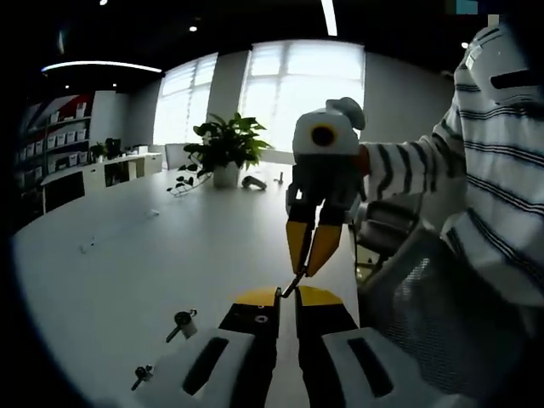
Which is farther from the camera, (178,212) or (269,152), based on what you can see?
(269,152)

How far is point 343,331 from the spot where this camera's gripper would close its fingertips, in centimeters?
6.0

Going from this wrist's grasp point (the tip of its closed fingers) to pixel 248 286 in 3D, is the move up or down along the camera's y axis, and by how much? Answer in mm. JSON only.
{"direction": "down", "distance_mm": 72}

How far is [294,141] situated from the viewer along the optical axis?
0.191 meters

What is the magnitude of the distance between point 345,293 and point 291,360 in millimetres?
160

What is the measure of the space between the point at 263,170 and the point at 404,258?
125.9cm

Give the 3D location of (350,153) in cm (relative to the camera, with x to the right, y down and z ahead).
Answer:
(7.1, -5.9, 18.0)

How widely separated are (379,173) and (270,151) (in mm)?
2305

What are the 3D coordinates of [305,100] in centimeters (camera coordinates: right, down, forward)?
(28.0, -145.0, 211.1)

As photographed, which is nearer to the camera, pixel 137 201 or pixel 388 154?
pixel 388 154

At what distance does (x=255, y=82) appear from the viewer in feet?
7.154

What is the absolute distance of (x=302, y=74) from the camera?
1995mm

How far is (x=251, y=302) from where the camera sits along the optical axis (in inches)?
3.44

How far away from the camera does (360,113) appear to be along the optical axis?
173 mm

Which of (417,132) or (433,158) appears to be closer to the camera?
(433,158)

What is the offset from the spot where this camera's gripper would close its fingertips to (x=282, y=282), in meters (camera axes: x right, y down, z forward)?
(-0.007, 0.071, 0.182)

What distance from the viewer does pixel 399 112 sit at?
1.806 meters

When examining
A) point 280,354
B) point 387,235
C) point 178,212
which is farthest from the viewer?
point 387,235

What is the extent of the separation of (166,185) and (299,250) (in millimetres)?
864

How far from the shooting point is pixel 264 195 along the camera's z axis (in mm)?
776

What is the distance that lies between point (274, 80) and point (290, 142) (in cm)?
98.7

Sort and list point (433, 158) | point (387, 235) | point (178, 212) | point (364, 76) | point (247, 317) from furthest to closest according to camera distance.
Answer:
point (364, 76), point (387, 235), point (178, 212), point (433, 158), point (247, 317)

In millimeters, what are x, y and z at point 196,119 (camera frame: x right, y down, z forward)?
(-1564, -1582, 2651)

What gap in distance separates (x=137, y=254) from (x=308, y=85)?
2.574 m

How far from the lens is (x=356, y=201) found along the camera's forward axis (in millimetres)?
177

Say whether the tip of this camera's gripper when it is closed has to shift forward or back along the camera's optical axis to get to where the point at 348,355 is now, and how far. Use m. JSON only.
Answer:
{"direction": "back", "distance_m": 0.072}

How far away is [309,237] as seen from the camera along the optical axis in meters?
0.164
